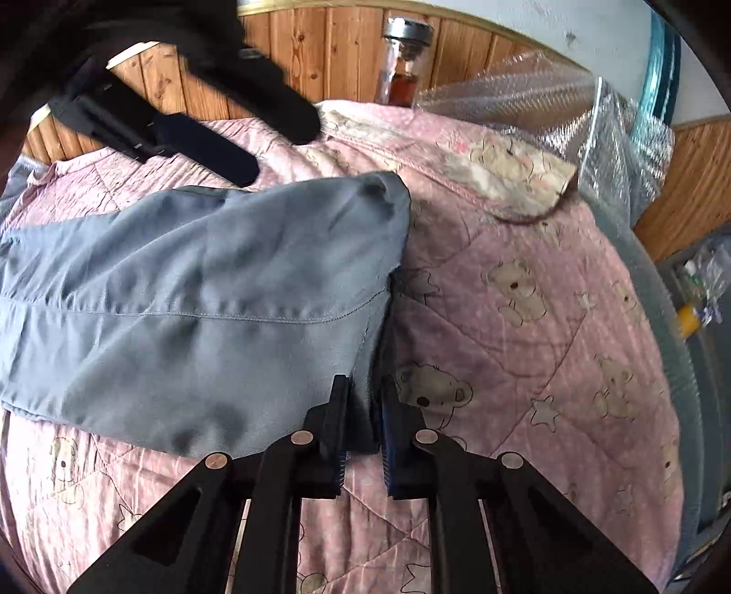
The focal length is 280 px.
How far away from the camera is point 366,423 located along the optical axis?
0.10 m

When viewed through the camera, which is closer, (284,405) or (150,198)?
(284,405)

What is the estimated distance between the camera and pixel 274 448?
7.0 cm

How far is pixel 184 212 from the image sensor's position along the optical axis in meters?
0.18

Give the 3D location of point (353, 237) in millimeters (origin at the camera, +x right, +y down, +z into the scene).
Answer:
(-4, -41, 156)

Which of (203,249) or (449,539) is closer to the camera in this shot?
(449,539)

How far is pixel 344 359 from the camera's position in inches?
4.88

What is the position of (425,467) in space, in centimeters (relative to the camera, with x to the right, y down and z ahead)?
(1.8, 4.3, 6.8)

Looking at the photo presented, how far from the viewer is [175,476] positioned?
0.11 meters

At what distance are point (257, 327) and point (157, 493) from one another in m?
0.12

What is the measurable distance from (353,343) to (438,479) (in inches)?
3.02

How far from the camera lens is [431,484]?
0.06 metres

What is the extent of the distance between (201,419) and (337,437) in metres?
0.08

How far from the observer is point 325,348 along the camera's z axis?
128 mm

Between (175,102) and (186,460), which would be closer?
(186,460)

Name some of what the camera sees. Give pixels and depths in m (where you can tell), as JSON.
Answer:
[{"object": "grey garment", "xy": [192, 293], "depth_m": 0.138}, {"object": "clear glass jar", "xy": [405, 69]}, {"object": "pink quilt", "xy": [526, 347]}]

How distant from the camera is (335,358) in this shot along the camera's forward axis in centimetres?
12.5

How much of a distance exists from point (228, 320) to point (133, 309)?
0.242 feet
